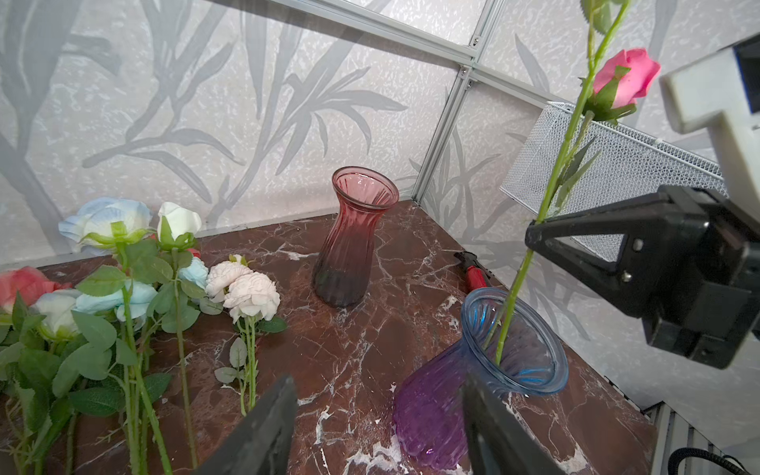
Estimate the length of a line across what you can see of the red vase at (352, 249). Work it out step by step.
Actual size ~ 22.2 cm
Opposite edges: (341, 306), (369, 169)
Apparent size = sqrt((369 - 341)**2 + (306 - 169)**2) = 140 px
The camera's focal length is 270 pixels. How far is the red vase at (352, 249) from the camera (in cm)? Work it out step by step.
Depth = focal length * actual size / apparent size = 270 * 22.2 / 140 = 42.8 cm
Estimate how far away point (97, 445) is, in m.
0.274
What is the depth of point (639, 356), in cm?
54.9
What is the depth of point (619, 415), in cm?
48.1
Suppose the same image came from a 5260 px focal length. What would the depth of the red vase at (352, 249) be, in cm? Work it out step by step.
Depth = focal length * actual size / apparent size = 5260 * 22.2 / 140 = 834.1 cm
